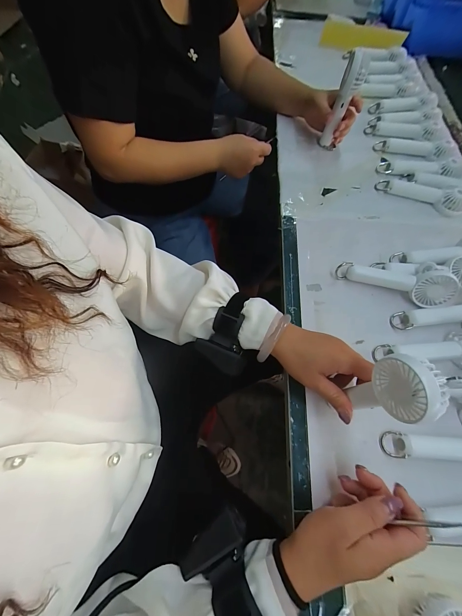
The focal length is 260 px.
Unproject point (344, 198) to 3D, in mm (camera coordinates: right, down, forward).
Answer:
(216, -209, 491)

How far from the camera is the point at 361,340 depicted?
0.38 metres

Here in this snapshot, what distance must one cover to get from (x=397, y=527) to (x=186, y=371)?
11.93 inches

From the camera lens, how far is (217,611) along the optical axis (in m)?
0.22

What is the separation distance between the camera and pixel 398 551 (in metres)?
0.22

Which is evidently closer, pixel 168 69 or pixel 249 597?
pixel 249 597

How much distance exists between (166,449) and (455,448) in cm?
37.7

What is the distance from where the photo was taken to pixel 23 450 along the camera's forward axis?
0.513ft

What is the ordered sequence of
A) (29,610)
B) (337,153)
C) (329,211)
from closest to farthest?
1. (29,610)
2. (329,211)
3. (337,153)

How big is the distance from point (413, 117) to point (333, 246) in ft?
1.42

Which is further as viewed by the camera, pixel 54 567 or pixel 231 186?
pixel 231 186

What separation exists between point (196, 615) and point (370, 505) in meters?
0.18

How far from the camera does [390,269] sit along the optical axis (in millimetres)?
403

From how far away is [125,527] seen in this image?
26.8cm

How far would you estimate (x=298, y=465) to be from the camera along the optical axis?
304 millimetres

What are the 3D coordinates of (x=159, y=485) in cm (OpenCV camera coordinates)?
(-10.2, 25.0, 36.5)

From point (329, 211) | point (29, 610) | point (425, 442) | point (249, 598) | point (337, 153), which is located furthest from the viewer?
point (337, 153)

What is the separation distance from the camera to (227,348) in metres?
0.34

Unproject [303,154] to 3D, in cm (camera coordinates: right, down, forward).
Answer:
(15.3, -32.6, 54.8)

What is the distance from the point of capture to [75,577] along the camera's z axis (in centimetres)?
16.6

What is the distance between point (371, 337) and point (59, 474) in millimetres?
387

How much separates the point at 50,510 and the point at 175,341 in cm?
24.3

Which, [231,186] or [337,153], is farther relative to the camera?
[231,186]
